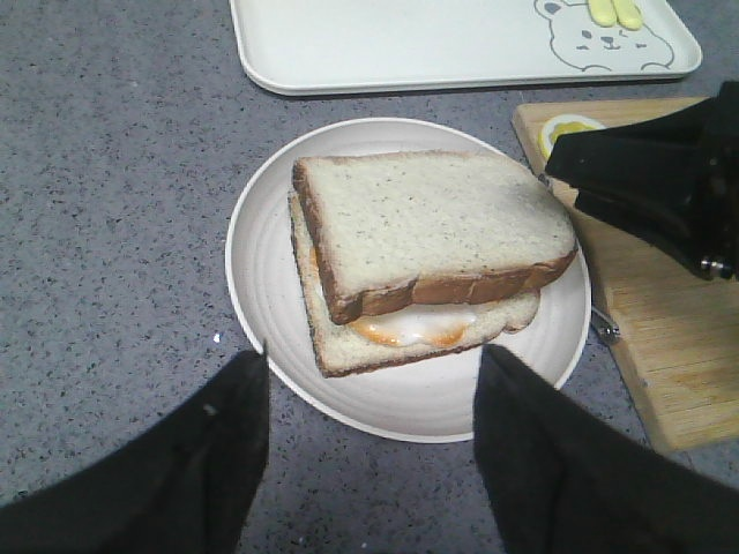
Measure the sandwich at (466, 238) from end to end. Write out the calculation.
True size: about 14.8 cm
Edge pixels: (298, 272), (567, 218)
Apparent size = sqrt((567 - 298)^2 + (272 - 218)^2) = 274 px
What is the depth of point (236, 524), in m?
0.10
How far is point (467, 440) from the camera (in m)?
0.28
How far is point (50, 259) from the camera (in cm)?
29.7
